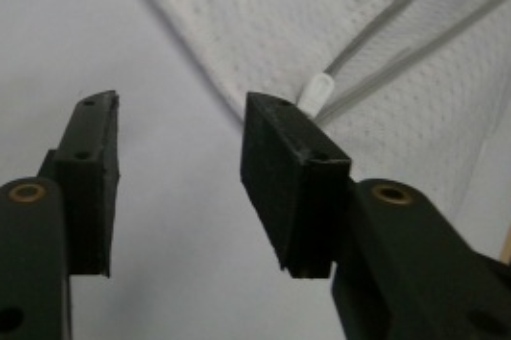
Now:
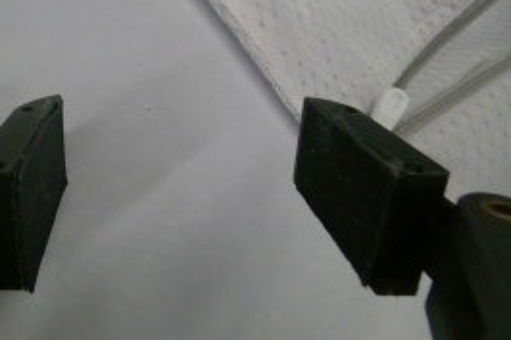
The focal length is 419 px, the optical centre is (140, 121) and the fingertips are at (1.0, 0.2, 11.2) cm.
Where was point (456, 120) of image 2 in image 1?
[377, 103]
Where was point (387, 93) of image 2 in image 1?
[314, 78]
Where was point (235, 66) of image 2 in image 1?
[169, 50]
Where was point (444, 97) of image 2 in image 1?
[368, 82]
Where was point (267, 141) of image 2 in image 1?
[199, 123]
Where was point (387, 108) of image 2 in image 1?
[314, 93]
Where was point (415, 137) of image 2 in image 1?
[340, 120]
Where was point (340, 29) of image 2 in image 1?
[275, 16]
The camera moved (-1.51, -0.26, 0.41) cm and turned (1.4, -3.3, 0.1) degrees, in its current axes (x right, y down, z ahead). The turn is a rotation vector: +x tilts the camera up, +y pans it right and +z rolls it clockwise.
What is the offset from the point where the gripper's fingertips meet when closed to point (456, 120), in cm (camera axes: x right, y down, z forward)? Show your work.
Match in image 1: (377, 103)
Lens distortion: small
Without the rotation = (377, 103) rotated by (-1.4, 3.3, -0.1) degrees = (410, 112)
Shift in x = 410 - 456 = -46 px
Pixels from centre = 410 - 140 = 270 px
Depth = (focal length · move right - pixels from centre · move ahead) / shift = (419 · (-1.51) - 270 · 0.41) / (-46) = (-632.69 - 110.7) / (-46) = -743.39 / (-46) = 16.2 cm
Right of the camera ≈ 12.4 cm
Down from the camera ≈ -0.1 cm
Offset = (right, down, depth) - fingertips = (12.4, -0.1, 16.2) - (1.0, 0.2, 11.2) = (11.4, -0.3, 5.0) cm
Between the fingers? no
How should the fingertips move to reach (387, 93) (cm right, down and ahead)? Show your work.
Match in image 1: (314, 78)
Lens distortion: small
Without the rotation = (314, 78) rotated by (-1.4, 3.3, -0.1) degrees = (343, 87)
Shift in x = 343 - 387 = -44 px
Pixels from centre = 343 - 140 = 203 px
Depth = (focal length · move right - pixels from centre · move ahead) / shift = (419 · (-1.51) - 203 · 0.41) / (-44) = (-632.69 - 83.23) / (-44) = -715.92 / (-44) = 16.3 cm
Right of the camera = (x - centre x) · depth / focal length = (387 - 140) · 16.3 / 419 = 9.6 cm
Down from the camera = (y - centre y) · depth / focal length = (93 - 121) · 16.3 / 419 = -1.1 cm
Offset = (right, down, depth) - fingertips = (9.6, -1.1, 16.3) - (1.0, 0.2, 11.2) = (8.6, -1.3, 5.1) cm
Between the fingers? no
